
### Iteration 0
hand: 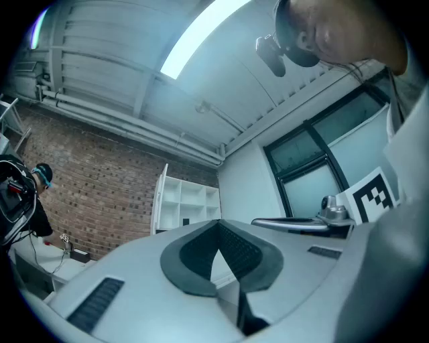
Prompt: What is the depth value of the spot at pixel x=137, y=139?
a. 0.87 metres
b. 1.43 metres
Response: b

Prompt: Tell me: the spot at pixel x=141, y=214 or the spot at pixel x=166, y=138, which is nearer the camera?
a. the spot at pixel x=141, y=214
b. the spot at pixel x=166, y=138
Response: a


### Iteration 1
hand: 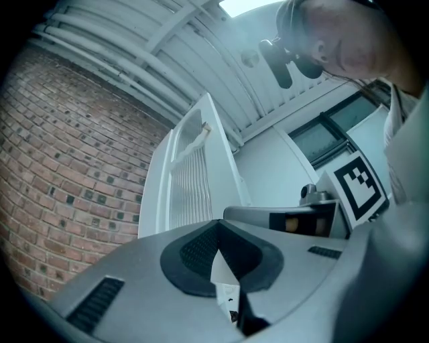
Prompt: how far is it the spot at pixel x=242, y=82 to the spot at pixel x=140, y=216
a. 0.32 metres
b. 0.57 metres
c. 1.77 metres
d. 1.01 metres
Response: c

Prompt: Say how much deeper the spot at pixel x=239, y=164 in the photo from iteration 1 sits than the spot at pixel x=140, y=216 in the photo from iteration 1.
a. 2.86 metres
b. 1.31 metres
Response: b

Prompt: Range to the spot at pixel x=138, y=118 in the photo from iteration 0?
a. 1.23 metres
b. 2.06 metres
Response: a

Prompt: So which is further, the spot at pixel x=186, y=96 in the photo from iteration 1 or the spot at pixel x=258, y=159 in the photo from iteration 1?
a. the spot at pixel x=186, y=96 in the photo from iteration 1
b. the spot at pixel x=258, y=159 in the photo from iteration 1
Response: b

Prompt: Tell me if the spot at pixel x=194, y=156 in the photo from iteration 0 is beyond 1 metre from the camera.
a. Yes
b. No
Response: a

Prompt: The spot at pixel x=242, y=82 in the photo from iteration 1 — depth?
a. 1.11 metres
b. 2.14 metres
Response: a

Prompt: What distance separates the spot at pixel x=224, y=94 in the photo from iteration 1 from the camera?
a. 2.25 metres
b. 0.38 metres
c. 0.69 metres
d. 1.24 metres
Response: d

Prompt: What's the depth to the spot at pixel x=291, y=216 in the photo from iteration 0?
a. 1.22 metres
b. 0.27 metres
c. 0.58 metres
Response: a

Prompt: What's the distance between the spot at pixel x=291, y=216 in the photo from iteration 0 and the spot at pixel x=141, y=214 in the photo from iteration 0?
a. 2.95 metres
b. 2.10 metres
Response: b

